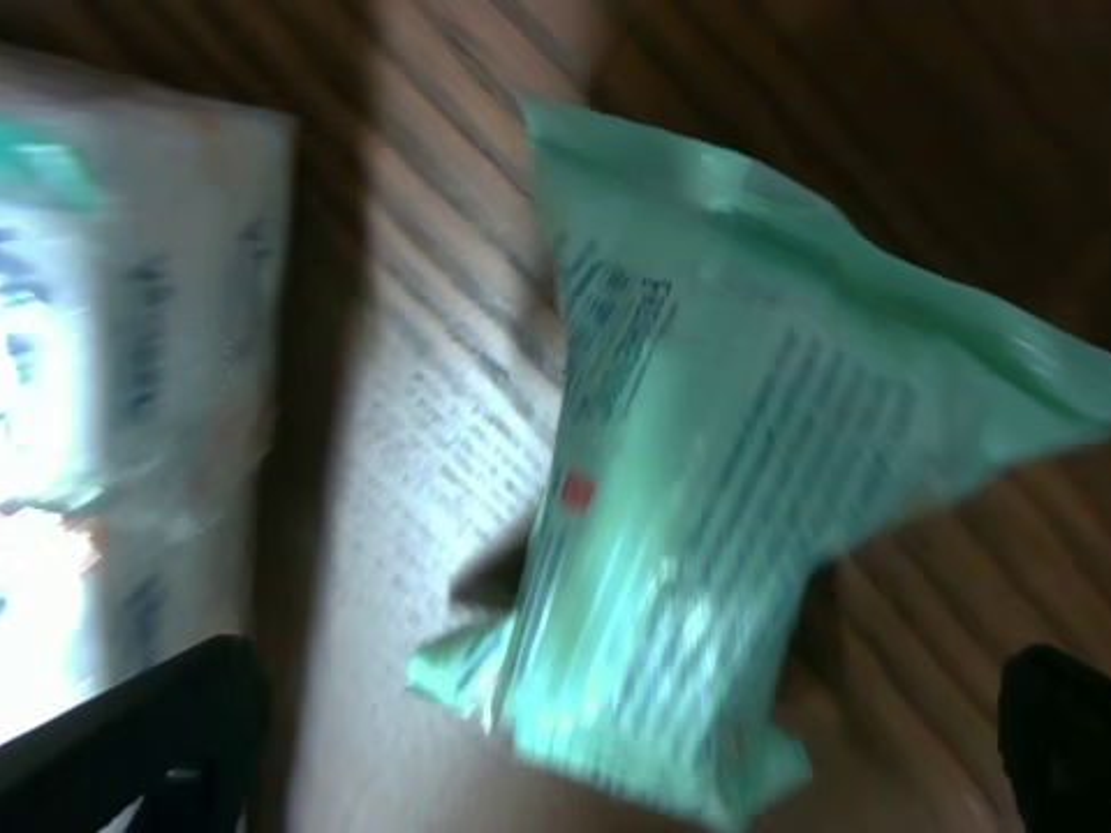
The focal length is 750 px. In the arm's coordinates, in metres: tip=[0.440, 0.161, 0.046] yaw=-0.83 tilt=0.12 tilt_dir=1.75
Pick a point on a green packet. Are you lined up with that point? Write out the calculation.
Green packet: at (808, 389)
Where the gripper would land: (634, 620)
Gap right in the image ≈ 0.020 m
Gap up in the image ≈ 0.036 m
Image right, in the arm's axes = (cos(yaw), sin(yaw)) = (cos(-0.83), sin(-0.83)) = (0.675, -0.738)
Image up, in the arm's axes = (-sin(yaw), cos(yaw)) = (0.738, 0.675)
Move = gap right × image right + gap up × image up = 0.020 × (0.675, -0.738) + 0.036 × (0.738, 0.675) = (0.040, 0.010) m
Goal = tip + move = (0.440, 0.161) + (0.040, 0.010) = (0.480, 0.171) m
Distance to move = √(0.040² + 0.010²) = 0.041 m
Lined up (within 0.02 m)? 0.041 ≥ 0.02, so no
